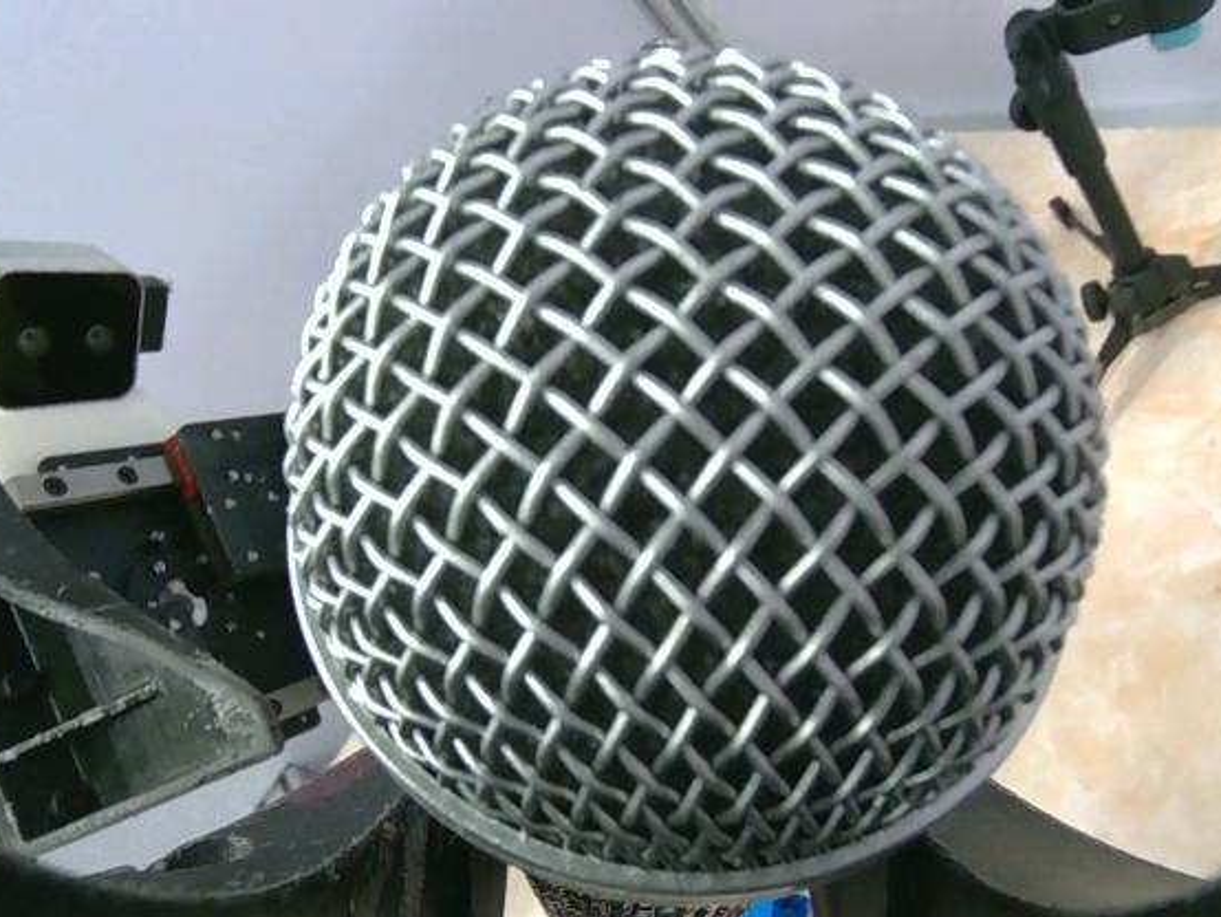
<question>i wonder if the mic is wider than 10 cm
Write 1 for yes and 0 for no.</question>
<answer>0</answer>
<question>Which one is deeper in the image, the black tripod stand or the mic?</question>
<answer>The black tripod stand.</answer>
